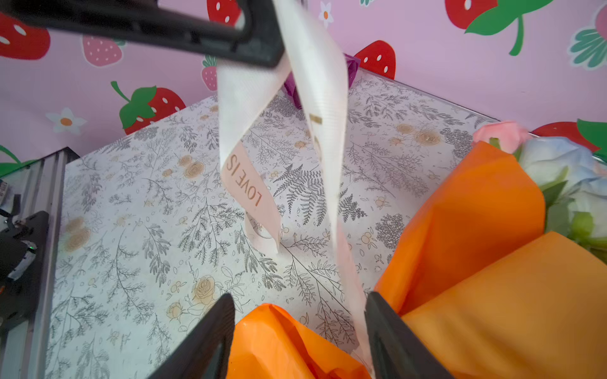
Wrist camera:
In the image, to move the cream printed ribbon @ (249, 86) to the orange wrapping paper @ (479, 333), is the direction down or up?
Down
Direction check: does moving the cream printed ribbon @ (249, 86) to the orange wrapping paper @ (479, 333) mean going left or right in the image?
Right
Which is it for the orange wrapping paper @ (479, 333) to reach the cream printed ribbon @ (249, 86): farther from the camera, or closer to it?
Closer
